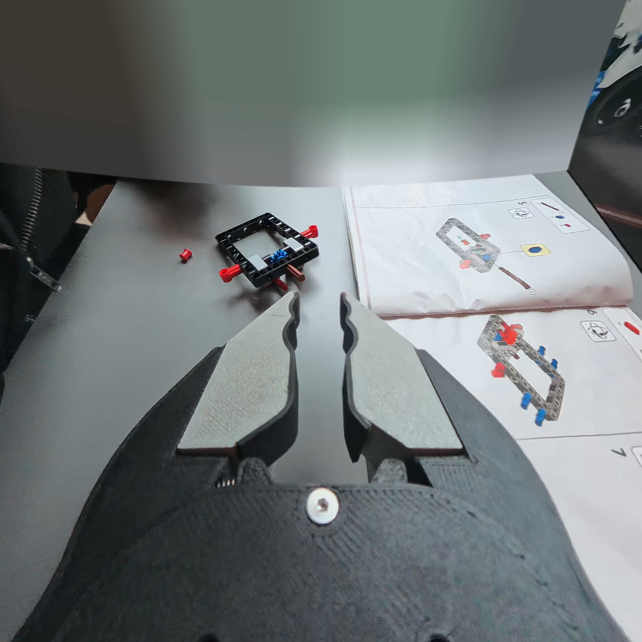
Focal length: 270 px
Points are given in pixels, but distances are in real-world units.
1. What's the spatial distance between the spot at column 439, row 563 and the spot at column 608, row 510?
about 0.159 meters
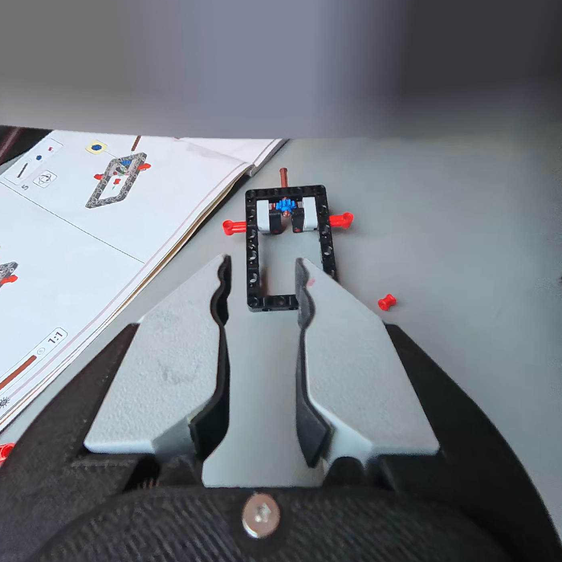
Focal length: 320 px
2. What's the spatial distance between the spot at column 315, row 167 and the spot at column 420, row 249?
about 0.116 meters
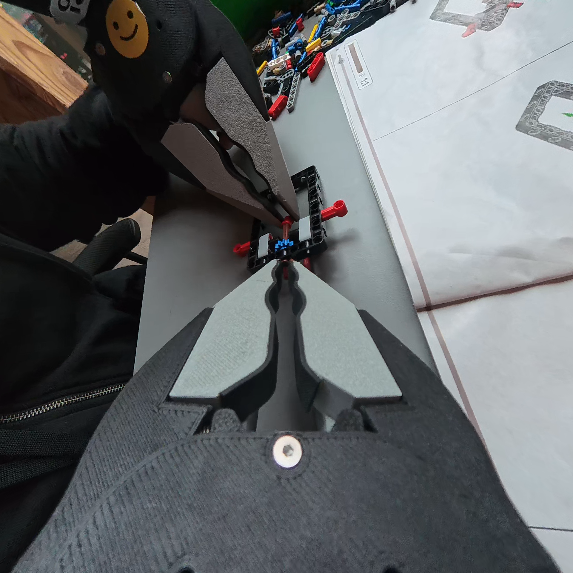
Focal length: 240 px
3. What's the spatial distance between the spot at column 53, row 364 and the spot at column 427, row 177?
about 0.345 meters
